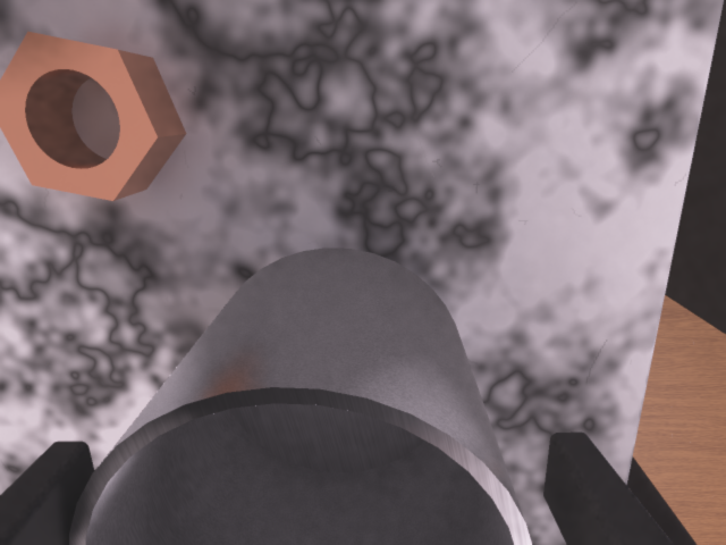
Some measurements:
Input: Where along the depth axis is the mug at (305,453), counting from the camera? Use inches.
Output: 7.0
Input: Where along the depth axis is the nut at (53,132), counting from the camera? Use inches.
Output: 5.4
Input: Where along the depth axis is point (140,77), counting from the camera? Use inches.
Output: 5.1
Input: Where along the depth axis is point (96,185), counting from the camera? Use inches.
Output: 5.2
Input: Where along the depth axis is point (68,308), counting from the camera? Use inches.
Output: 6.6
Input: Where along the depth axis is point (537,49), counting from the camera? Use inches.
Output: 5.4
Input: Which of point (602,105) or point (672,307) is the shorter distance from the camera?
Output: point (602,105)
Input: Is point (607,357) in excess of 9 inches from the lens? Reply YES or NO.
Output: NO
